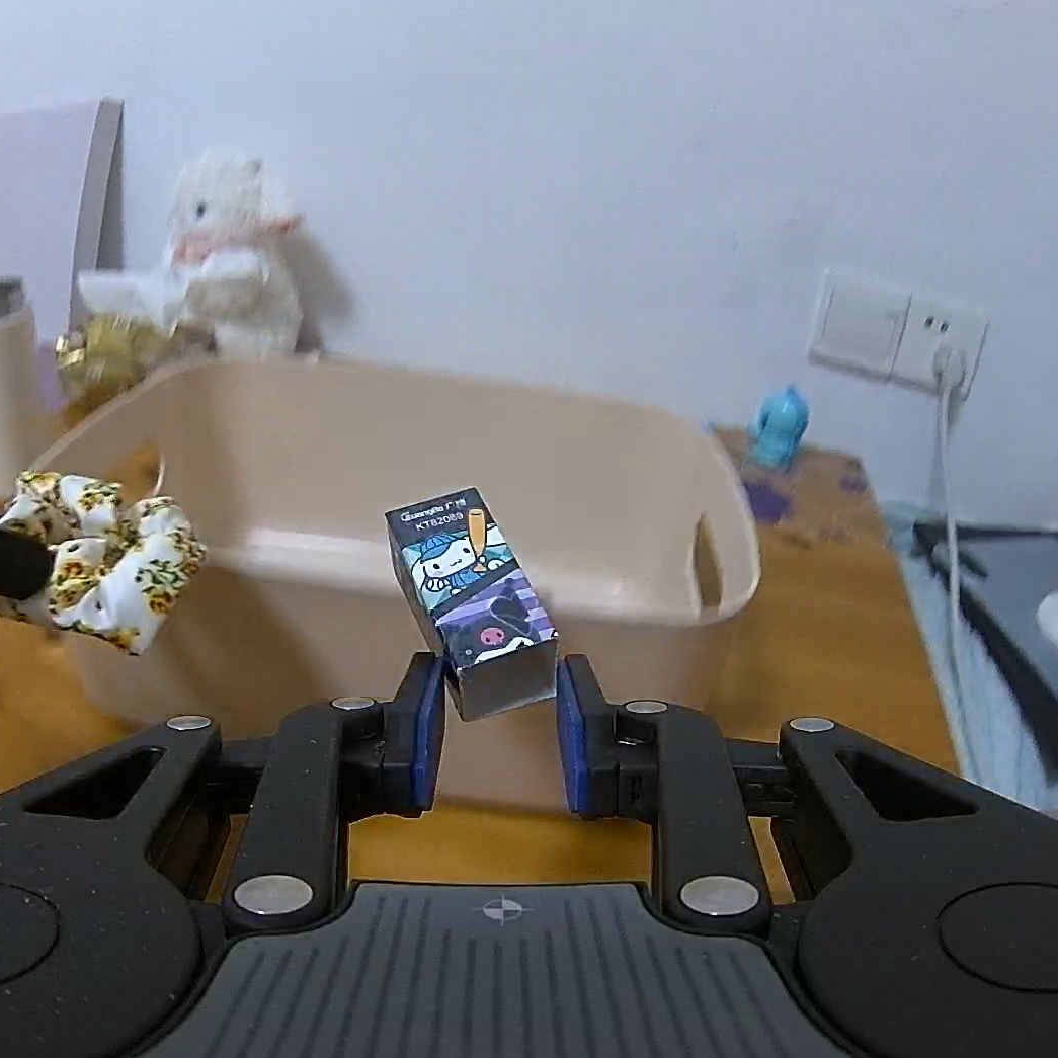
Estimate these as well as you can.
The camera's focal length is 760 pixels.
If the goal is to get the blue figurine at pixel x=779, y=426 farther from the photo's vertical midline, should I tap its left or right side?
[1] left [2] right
[1]
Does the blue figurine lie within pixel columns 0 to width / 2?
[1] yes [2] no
[2]
